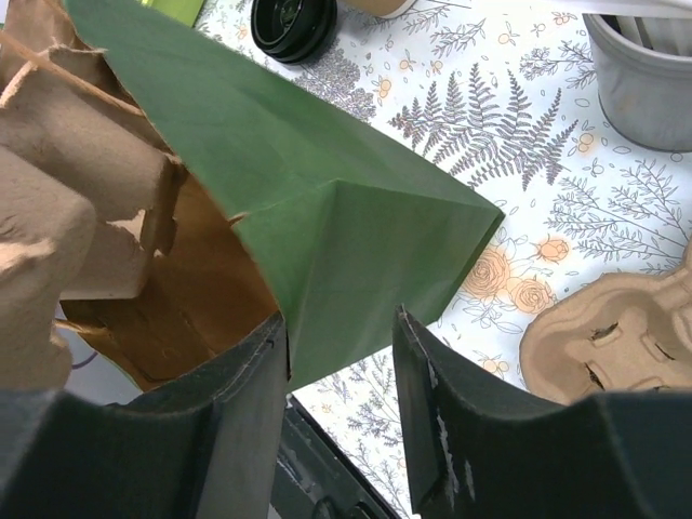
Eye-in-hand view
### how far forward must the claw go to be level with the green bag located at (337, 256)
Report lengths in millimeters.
Roughly 22 mm.

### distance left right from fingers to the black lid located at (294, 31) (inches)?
1.9 in left.

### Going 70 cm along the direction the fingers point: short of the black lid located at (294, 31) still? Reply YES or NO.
NO.

